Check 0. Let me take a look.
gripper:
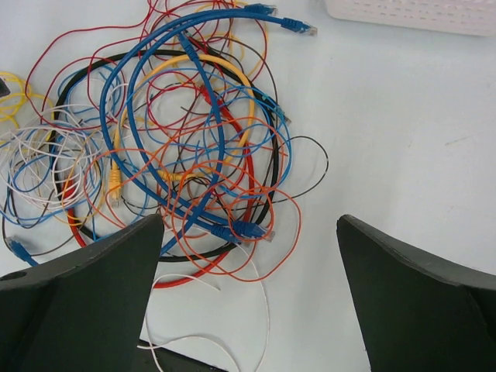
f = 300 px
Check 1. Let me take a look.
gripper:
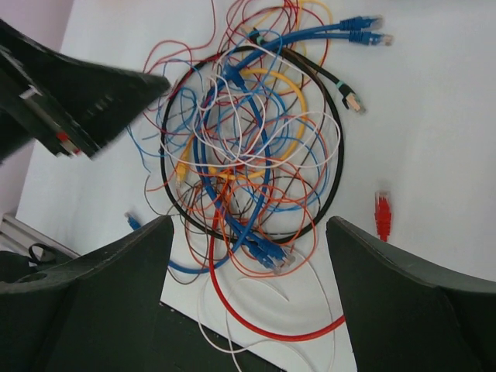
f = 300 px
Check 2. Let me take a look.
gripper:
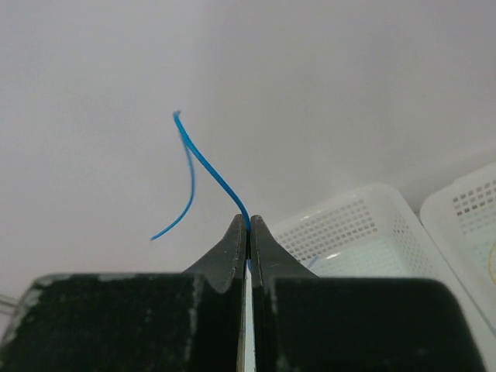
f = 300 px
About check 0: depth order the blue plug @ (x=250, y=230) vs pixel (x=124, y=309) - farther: The blue plug @ (x=250, y=230).
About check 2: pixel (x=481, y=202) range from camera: 42 cm.
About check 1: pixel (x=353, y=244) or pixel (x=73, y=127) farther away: Pixel (x=73, y=127).
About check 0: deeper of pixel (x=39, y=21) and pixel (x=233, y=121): Pixel (x=39, y=21).
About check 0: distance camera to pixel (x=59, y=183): 36 cm.
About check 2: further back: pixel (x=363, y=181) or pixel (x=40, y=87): Pixel (x=363, y=181).
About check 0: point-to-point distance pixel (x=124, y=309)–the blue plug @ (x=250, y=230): 20 cm.
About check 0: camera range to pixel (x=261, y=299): 32 cm.
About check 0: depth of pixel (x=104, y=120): 34 cm.
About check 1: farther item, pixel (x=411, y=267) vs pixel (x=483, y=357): Pixel (x=411, y=267).
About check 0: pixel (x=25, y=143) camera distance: 37 cm.
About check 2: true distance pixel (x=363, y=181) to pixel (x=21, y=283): 74 cm.
